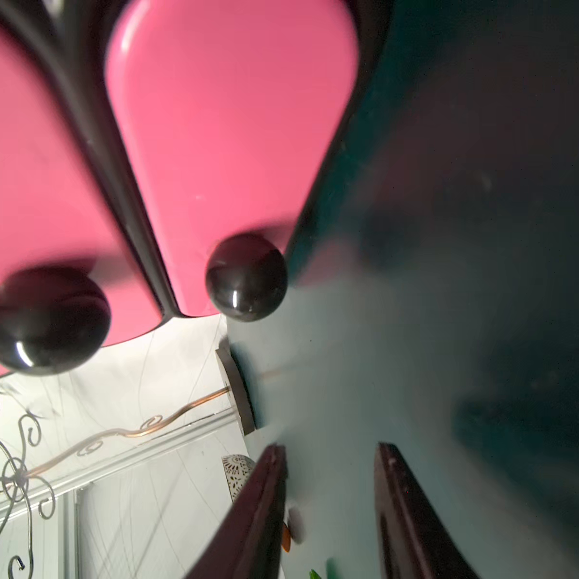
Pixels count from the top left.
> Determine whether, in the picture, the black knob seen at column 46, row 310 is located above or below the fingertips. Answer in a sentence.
The black knob seen at column 46, row 310 appears above the fingertips in the picture.
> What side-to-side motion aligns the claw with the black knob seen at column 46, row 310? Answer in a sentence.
It comes to 3.0 in to the left.
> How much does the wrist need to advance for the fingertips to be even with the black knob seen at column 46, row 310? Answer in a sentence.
That'd be 0.5 in.
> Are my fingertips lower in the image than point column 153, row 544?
No.
